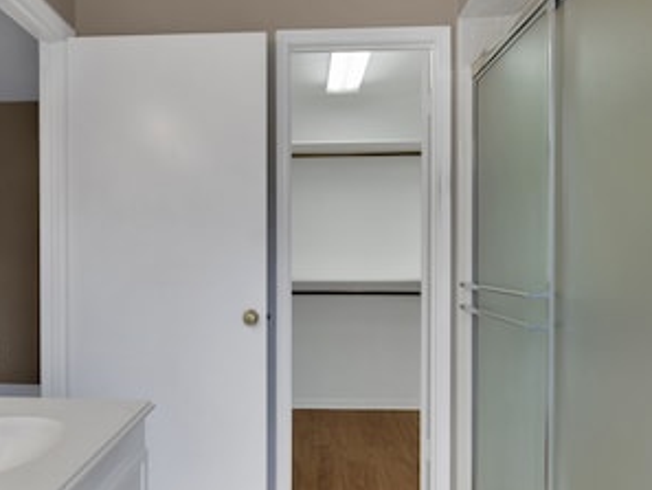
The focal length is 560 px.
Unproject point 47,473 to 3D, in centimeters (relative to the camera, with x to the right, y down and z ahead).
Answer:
(-46, 37, 85)

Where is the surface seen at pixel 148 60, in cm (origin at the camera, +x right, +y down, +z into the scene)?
(-72, -73, 221)

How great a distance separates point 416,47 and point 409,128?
1948 mm

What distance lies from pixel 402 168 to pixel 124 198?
2.69m

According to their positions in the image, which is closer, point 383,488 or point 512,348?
point 512,348

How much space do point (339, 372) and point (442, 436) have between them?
2.01 meters

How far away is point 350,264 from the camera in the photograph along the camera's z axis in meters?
4.45

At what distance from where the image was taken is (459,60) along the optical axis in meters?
2.40

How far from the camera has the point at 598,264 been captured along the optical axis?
1.40m

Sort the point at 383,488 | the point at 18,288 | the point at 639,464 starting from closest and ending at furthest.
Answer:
the point at 639,464 < the point at 383,488 < the point at 18,288

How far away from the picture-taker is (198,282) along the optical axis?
220 cm

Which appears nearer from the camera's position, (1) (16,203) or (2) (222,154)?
(2) (222,154)

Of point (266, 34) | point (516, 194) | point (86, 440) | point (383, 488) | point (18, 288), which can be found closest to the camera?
point (86, 440)

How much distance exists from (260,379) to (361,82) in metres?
2.45

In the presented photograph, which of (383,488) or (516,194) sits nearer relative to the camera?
(516,194)

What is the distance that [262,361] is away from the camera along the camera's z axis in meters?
2.20

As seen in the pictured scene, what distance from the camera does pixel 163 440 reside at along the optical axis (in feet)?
7.12

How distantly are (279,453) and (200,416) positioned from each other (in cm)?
39

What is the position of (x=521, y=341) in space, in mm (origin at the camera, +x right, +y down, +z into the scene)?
(598, 311, 1853)

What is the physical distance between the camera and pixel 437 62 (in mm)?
2419

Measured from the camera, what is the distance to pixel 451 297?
93.8 inches

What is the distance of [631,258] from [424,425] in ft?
4.56

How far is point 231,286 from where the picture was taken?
7.24ft
